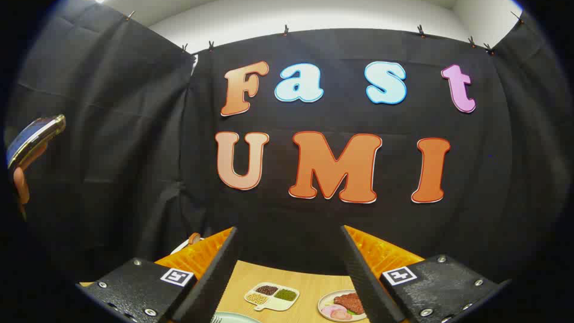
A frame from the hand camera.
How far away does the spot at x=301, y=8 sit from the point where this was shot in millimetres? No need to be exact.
~862 millimeters
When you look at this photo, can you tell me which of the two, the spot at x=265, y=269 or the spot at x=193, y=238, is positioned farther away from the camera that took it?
the spot at x=265, y=269
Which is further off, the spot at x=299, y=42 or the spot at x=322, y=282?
the spot at x=299, y=42
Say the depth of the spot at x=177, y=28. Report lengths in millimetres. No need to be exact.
~1102 millimeters
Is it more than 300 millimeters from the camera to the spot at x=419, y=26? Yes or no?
yes
